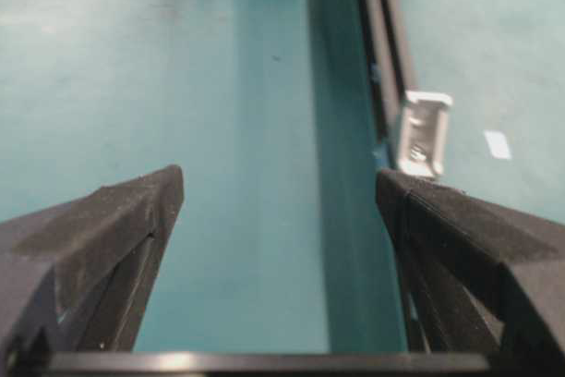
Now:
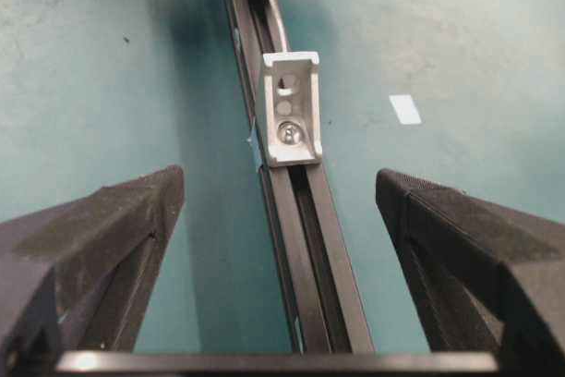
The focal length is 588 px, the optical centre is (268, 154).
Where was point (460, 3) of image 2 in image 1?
[552, 59]
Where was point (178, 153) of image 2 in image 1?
[315, 156]
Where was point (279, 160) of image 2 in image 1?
[407, 173]
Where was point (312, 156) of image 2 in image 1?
[431, 173]
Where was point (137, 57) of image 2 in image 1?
[284, 74]
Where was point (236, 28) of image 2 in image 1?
[375, 64]
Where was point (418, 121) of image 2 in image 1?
[507, 156]
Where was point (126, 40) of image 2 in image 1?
[277, 59]
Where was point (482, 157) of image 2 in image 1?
[558, 193]
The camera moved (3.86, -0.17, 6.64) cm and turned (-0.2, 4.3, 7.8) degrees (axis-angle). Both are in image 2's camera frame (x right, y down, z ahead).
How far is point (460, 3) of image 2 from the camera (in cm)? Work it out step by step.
Same point in image 1: (552, 59)
Lens distortion: small
Without the rotation = (552, 59) rotated by (0.2, -4.3, -7.8) degrees = (485, 26)
Shift in x = 485 - 460 = 25 px
Pixels from centre = 485 - 268 = 217 px
Depth = (focal length * move right - pixels from centre * move ahead) / shift = (588 * 3.86 - 217 * 6.64) / 25 = (2269.68 - 1440.88) / 25 = 828.8 / 25 = 33.2 cm
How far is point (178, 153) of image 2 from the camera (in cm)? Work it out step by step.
Same point in image 1: (315, 156)
Lens distortion: small
Without the rotation = (315, 156) rotated by (0.2, -4.3, -7.8) degrees = (271, 151)
Shift in x = 271 - 178 = 93 px
Pixels from centre = 271 - 268 = 3 px
Depth = (focal length * move right - pixels from centre * move ahead) / shift = (588 * 3.86 - 3 * 6.64) / 93 = (2269.68 - 19.92) / 93 = 2249.76 / 93 = 24.2 cm
